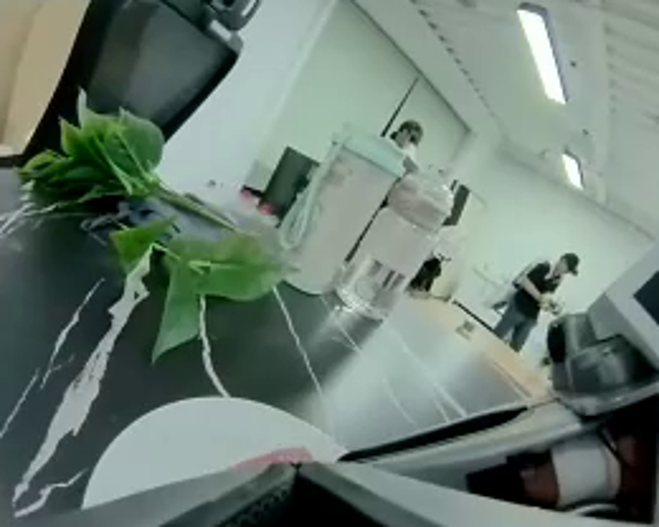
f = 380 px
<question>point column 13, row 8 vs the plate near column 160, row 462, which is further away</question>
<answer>Point column 13, row 8.</answer>
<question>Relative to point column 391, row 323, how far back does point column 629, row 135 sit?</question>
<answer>265.4 cm.</answer>
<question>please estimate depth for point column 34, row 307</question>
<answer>18.9 cm.</answer>
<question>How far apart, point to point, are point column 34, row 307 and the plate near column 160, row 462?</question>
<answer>12.7 cm.</answer>
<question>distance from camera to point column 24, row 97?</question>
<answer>178.7 cm.</answer>
